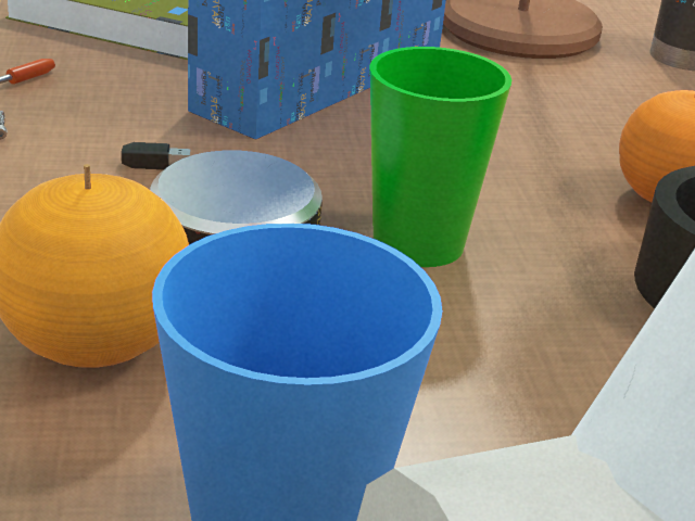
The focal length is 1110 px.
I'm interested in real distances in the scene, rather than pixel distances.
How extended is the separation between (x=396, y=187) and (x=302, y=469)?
232 mm

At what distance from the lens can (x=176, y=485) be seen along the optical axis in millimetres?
415

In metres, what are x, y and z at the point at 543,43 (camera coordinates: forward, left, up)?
(0.818, -0.144, 0.159)

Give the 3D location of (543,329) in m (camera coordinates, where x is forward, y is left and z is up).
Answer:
(0.524, -0.092, -0.032)

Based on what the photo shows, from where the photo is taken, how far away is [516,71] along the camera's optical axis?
804mm

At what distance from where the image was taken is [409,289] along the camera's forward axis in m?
0.370

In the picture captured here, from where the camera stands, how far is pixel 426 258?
0.560 m

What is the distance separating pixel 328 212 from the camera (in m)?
0.604

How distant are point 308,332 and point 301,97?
32.1 cm

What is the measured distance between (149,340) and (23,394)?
2.23 inches

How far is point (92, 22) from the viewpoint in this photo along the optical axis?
0.790 metres

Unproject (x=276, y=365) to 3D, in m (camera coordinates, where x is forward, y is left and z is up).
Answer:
(0.405, 0.026, -0.038)

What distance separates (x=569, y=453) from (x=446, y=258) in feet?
1.129

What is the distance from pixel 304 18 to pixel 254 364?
0.321 m

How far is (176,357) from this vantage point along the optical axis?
1.073ft

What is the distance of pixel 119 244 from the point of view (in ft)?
1.415

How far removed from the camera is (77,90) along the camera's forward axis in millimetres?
715
